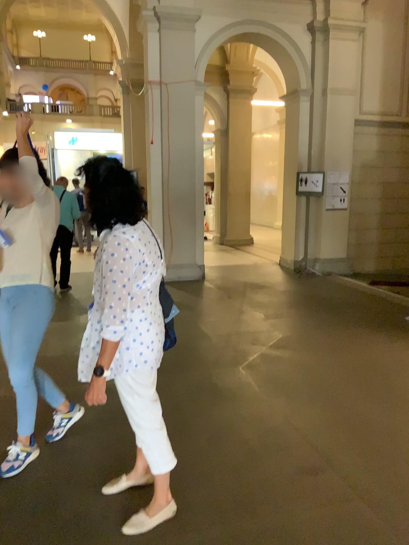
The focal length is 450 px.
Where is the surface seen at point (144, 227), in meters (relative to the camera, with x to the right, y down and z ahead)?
(-0.25, -0.18, 1.89)

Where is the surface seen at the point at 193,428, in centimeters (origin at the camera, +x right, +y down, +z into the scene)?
(-7, 100, 289)

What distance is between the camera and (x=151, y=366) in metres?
1.95

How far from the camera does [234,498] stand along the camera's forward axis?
7.25 feet

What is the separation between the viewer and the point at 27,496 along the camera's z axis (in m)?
2.24

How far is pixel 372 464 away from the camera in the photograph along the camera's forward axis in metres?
2.49

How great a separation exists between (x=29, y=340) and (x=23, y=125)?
1.10m

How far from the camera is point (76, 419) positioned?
9.71ft

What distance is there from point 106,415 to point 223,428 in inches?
32.2

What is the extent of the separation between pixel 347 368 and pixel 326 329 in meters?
1.02

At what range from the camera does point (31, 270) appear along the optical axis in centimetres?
236

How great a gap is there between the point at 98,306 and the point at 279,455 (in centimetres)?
145

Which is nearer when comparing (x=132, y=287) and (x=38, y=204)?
(x=132, y=287)

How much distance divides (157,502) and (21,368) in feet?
3.36

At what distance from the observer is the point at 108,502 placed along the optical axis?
2172 mm

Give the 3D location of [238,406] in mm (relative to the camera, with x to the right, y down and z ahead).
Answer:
(231, 945, 3162)

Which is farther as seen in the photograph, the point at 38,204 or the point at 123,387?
the point at 38,204

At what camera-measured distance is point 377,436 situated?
276 cm

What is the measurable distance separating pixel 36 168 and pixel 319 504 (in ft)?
6.98

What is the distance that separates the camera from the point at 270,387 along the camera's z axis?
11.4 ft
